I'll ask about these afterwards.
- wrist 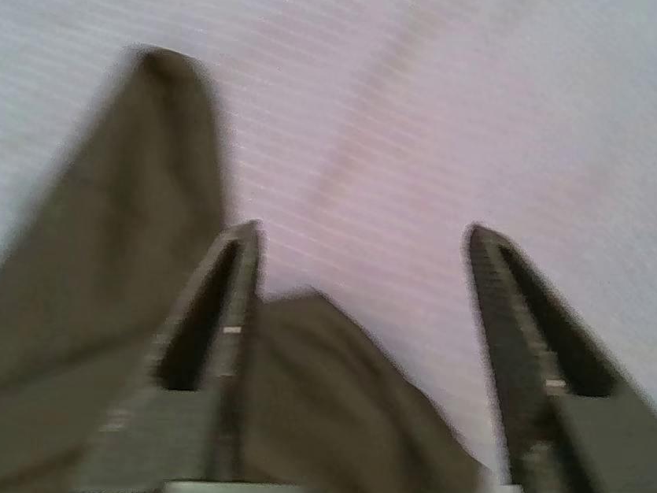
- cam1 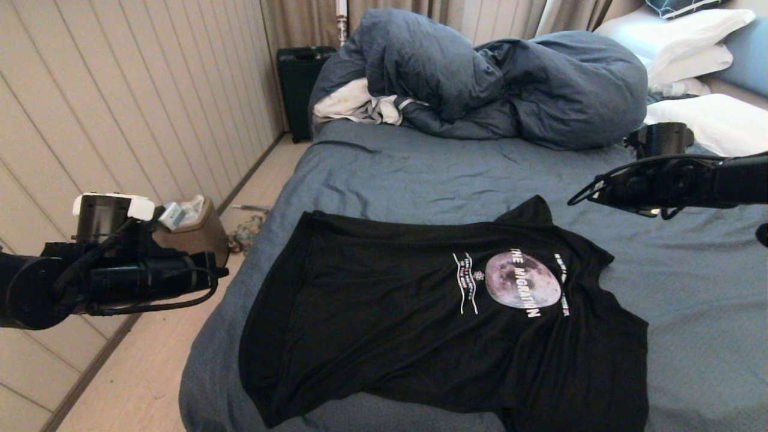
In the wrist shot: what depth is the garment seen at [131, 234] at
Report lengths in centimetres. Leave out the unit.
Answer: 24.6
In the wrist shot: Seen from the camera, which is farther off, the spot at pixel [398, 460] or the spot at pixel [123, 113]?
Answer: spot at pixel [123, 113]
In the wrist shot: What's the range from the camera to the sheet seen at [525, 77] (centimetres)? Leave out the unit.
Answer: 25.3
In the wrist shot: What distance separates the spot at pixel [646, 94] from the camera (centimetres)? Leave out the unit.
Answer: 24.8
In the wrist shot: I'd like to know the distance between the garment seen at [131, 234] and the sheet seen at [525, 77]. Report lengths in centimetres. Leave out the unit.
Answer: 20.8
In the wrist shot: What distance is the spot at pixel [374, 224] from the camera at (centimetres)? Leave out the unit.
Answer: 24.2
